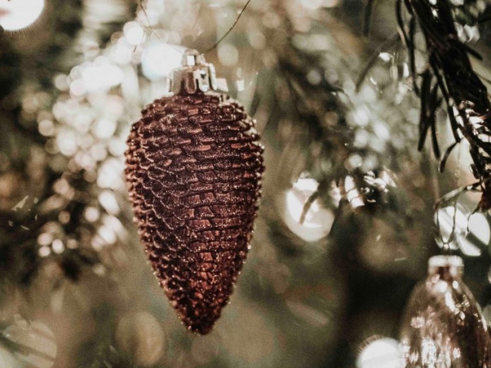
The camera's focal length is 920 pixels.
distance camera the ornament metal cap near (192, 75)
30.9 cm
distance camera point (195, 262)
29.9 cm
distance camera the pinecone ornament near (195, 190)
29.5 cm
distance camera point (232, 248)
30.5 cm
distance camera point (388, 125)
46.1 cm
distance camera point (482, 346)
32.4 cm
